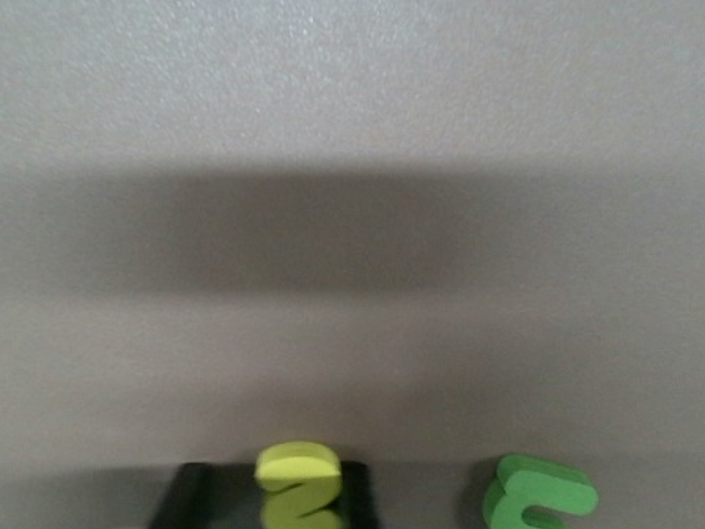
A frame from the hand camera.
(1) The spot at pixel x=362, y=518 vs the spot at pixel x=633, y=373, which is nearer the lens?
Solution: It's the spot at pixel x=362, y=518.
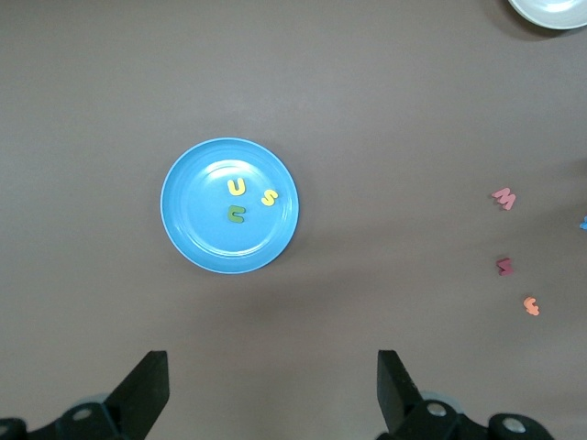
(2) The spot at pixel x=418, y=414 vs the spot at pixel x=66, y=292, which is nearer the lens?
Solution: It's the spot at pixel x=418, y=414.
